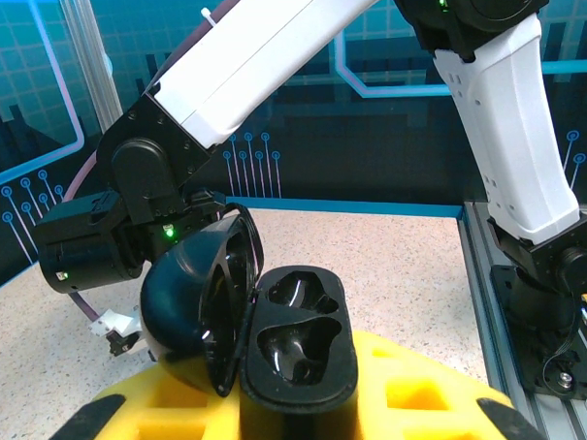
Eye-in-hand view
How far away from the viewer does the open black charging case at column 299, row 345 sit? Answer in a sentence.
It's about 7.7 cm away.
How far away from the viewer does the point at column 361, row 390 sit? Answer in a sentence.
It's about 6.6 cm away.
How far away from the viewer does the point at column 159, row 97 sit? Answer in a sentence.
It's about 23.4 cm away.
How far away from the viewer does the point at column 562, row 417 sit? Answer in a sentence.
It's about 33.7 cm away.
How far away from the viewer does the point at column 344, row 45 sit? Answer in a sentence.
It's about 63.8 cm away.
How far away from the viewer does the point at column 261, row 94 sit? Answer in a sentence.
It's about 24.9 cm away.
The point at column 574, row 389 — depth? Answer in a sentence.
It's about 34.8 cm away.
